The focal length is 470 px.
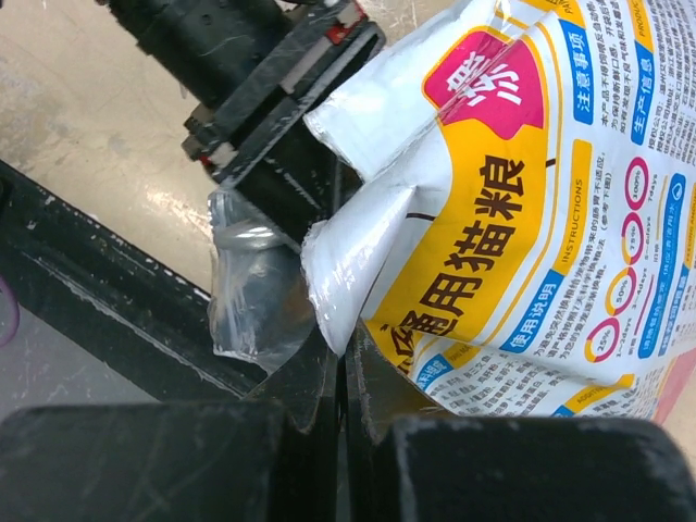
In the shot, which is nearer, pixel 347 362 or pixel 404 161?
pixel 347 362

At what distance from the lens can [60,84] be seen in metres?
0.41

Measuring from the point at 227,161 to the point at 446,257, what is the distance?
108 mm

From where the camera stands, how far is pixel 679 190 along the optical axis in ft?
0.62

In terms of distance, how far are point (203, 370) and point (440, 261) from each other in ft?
1.07

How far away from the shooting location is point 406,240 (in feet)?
0.47

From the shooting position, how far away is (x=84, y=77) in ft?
1.34

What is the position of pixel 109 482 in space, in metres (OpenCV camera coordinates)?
(-0.016, 0.015, 0.030)

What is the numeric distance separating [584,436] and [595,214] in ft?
0.50

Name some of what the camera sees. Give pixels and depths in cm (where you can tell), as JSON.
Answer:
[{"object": "clear plastic bag", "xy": [251, 283]}, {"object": "white-and-yellow printed bag", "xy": [550, 185], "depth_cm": 15.5}]

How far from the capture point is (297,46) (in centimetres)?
19.6

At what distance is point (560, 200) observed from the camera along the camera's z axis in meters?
0.16

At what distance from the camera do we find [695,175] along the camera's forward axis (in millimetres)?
193

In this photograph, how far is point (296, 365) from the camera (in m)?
0.10

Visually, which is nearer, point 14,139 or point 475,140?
point 475,140

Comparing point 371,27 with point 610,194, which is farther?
point 371,27

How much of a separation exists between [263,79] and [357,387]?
0.15 m

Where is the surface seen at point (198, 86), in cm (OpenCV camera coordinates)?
(-6.5, -7.6, 20.6)
